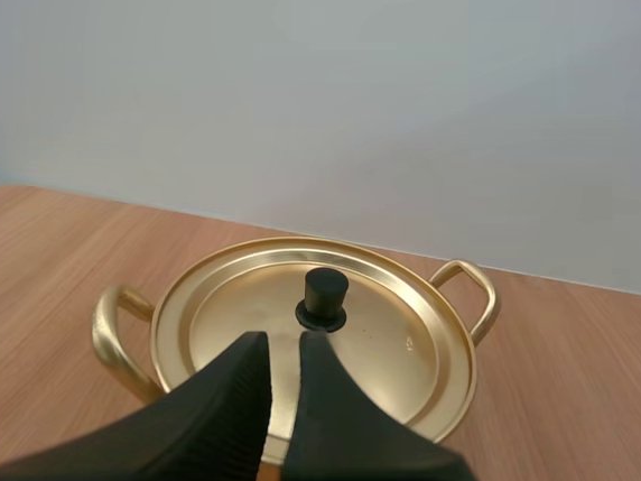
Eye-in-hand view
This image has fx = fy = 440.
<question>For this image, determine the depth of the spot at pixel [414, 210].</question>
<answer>420 millimeters</answer>
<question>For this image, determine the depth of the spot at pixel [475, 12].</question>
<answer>327 millimeters</answer>
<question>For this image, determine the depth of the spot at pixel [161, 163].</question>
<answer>420 millimeters</answer>
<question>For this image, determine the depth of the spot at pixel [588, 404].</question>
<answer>302 millimeters</answer>
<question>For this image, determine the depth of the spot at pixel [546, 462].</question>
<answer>257 millimeters</answer>
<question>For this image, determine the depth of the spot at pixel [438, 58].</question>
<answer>346 millimeters</answer>
